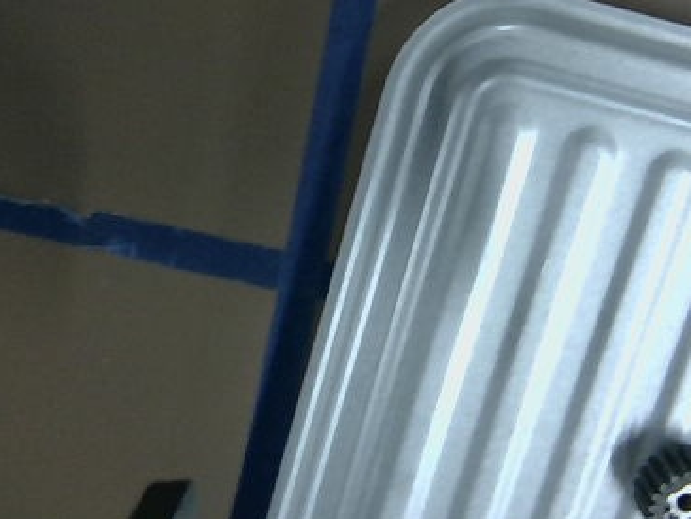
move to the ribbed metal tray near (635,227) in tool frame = right: 4.4 centimeters, then up: 4.4 centimeters, then forward: 4.7 centimeters
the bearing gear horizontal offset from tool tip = right: 5.5 centimeters
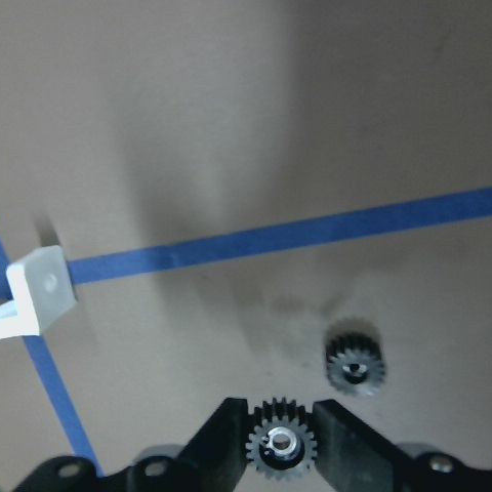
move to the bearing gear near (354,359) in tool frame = right: 3.0 centimeters, then up: 1.4 centimeters, then forward: 1.8 centimeters
